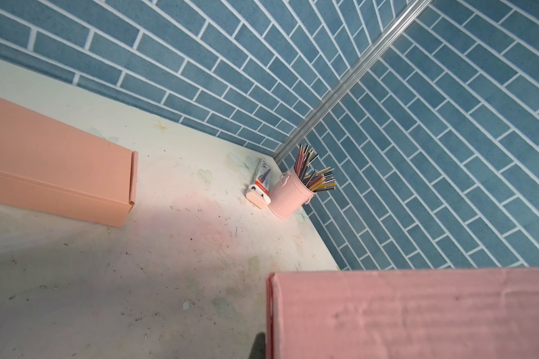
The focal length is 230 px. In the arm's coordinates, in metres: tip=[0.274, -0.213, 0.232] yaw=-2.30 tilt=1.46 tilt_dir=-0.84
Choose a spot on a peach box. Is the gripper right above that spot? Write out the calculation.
Peach box: pixel (27, 162)
Spot straight below the gripper: (270, 342)
Gap right in the picture ~ -0.180 m
Gap up in the picture ~ 0.181 m
Picture right, in the arm's axes = (cos(yaw), sin(yaw)) = (cos(-2.30), sin(-2.30)) = (-0.666, -0.746)
Picture up, in the arm's axes = (-sin(yaw), cos(yaw)) = (0.746, -0.666)
Move = gap right * picture right + gap up * picture up = -0.180 * (-0.666, -0.746) + 0.181 * (0.746, -0.666) = (0.255, 0.014) m
Target = tip + move = (0.274, -0.213) + (0.255, 0.014) = (0.529, -0.199) m
Distance to move = sqrt(0.255**2 + 0.014**2) = 0.255 m
Lined up (within 0.02 m)? 0.255 >= 0.02, so no
